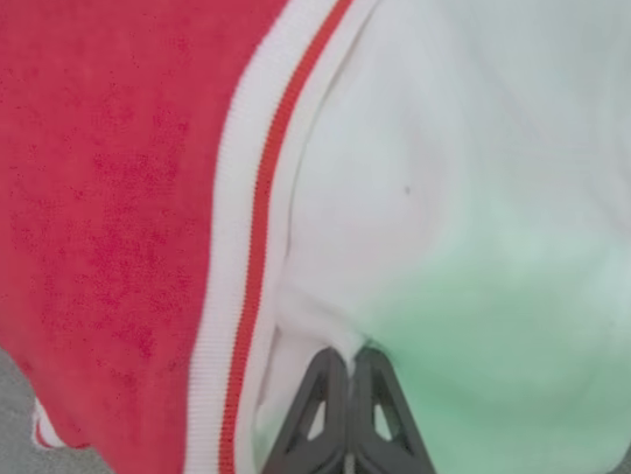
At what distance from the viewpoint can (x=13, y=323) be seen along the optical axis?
0.123 metres

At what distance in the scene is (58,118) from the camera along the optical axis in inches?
4.82

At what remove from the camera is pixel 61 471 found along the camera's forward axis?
17.6cm

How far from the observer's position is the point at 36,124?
12.3 cm
